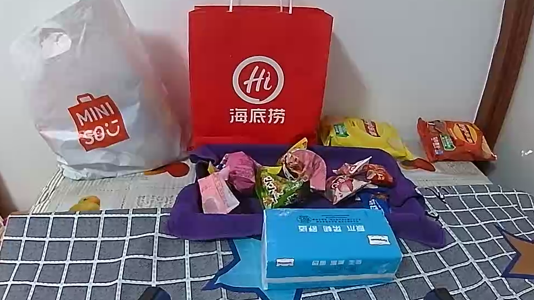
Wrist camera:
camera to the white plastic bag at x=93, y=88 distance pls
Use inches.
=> 16.6
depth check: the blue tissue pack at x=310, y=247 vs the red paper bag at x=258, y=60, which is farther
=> red paper bag
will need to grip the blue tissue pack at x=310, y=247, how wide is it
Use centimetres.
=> 8.8
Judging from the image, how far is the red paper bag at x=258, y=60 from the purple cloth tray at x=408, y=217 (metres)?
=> 0.330
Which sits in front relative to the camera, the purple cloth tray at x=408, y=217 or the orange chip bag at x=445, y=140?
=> purple cloth tray
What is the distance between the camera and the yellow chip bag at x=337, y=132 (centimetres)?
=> 63.3
